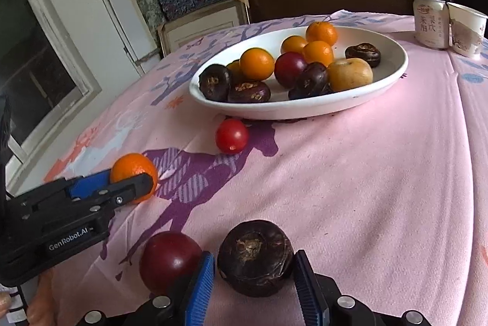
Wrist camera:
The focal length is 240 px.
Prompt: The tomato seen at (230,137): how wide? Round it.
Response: 3 centimeters

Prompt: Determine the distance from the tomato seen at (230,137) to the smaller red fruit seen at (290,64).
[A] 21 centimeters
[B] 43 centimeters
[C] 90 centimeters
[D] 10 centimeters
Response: [D]

